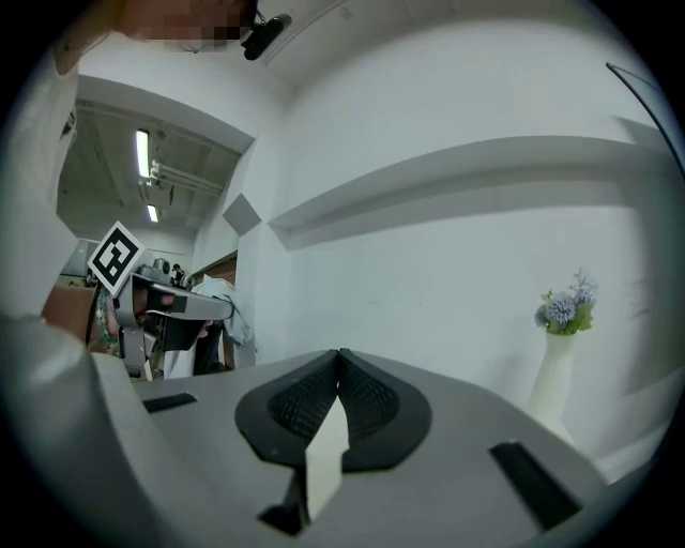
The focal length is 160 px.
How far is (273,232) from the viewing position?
0.94 metres

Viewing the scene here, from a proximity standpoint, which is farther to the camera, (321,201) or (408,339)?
(321,201)

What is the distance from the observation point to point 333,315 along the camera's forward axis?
74.3cm

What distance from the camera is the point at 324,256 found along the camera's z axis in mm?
820

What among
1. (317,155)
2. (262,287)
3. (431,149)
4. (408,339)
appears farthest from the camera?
(262,287)

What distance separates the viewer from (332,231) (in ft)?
2.66

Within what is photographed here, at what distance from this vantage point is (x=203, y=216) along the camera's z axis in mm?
3209

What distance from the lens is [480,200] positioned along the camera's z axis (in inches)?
17.24

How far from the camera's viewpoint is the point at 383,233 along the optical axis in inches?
25.46

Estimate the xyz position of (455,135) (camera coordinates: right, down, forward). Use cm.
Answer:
(34.3, -41.4, 34.8)

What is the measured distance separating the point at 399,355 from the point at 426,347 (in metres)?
0.10

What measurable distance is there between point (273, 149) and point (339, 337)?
128.7 cm

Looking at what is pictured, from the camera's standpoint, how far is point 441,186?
0.52m

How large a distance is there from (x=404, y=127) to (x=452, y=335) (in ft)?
2.44

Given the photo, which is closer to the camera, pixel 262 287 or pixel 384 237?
pixel 384 237

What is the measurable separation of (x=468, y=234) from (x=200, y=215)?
5141 mm

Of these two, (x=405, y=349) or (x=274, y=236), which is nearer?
(x=405, y=349)

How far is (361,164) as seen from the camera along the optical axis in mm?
543

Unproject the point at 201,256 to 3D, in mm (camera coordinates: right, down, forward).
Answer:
(-2714, -261, 2494)

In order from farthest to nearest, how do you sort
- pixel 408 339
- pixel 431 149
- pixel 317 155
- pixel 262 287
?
1. pixel 262 287
2. pixel 317 155
3. pixel 408 339
4. pixel 431 149

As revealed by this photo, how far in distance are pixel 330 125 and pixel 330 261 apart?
0.74 meters

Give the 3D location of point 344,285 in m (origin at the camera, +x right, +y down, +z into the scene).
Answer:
(0.001, 0.069, 0.729)

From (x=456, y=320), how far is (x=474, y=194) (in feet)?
1.46
